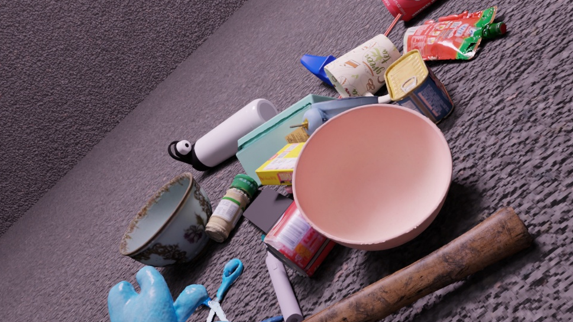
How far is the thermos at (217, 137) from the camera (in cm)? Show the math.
Opposite edges: (172, 158), (274, 105)
True size across the view ≈ 22.3 cm
Apparent size = √((274 − 172)² + (158 − 105)²) = 115 px
Focal length ≈ 540 px
Depth = focal length × true size ÷ apparent size = 540 × 22.3 ÷ 115 = 104.7 cm
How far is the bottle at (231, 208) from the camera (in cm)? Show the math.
Opposite edges: (250, 177), (211, 239)
True size across the view ≈ 11.3 cm
Apparent size = √((250 − 211)² + (239 − 177)²) = 73 px
Depth = focal length × true size ÷ apparent size = 540 × 11.3 ÷ 73 = 83.6 cm
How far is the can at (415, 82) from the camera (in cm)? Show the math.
Opposite edges: (395, 61), (439, 122)
True size across the view ≈ 9.2 cm
Apparent size = √((439 − 395)² + (122 − 61)²) = 75 px
Depth = focal length × true size ÷ apparent size = 540 × 9.2 ÷ 75 = 66.2 cm
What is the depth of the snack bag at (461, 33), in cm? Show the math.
Opposite edges: (403, 50), (506, 26)
True size across the view ≈ 14.1 cm
Apparent size = √((506 − 403)² + (50 − 26)²) = 106 px
Depth = focal length × true size ÷ apparent size = 540 × 14.1 ÷ 106 = 71.8 cm
